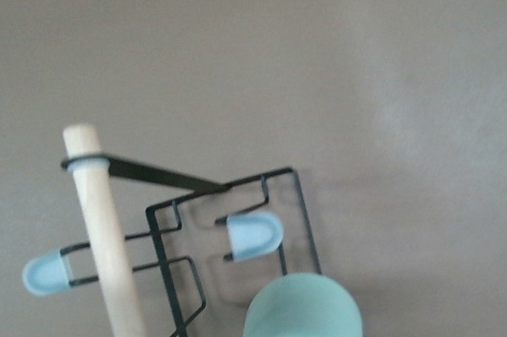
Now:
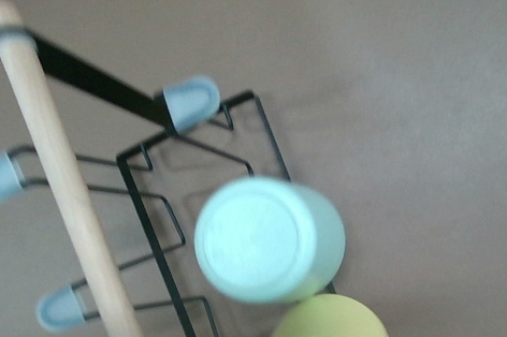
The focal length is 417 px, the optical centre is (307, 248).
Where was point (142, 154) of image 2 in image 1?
[172, 209]
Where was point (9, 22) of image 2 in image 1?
[89, 148]
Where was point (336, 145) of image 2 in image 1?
[368, 232]
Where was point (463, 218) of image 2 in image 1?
[481, 321]
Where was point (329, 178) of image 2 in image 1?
[356, 262]
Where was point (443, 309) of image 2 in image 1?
out of view
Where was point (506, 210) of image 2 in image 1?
out of view
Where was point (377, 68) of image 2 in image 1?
[419, 163]
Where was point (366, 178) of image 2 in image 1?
[393, 268]
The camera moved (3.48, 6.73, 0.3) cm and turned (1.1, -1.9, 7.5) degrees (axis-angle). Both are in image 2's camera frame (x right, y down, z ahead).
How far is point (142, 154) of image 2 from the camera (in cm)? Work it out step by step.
Same point in image 1: (172, 209)
Lens distortion: small
Corrected for the turn = (172, 209) rotated by (-1.1, 1.9, -7.5) degrees = (184, 234)
Parallax in y = 234 - 154 = 80 px
Pixels from centre = 234 - 248 = -14 px
Depth = (focal length * move down - pixels from centre * move ahead) / parallax = (417 * 6.73 - (-14) * 0.3) / 80 = (2806.41 - (-4.2)) / 80 = 2810.61 / 80 = 35.1 cm
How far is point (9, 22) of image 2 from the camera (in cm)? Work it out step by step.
Same point in image 1: (89, 148)
Lens distortion: small
Corrected for the turn = (89, 148) rotated by (-1.1, 1.9, -7.5) degrees = (97, 186)
Parallax in y = 186 - 22 = 164 px
Pixels from centre = 186 - 248 = -62 px
Depth = (focal length * move down - pixels from centre * move ahead) / parallax = (417 * 6.73 - (-62) * 0.3) / 164 = (2806.41 - (-18.6)) / 164 = 2825.01 / 164 = 17.2 cm
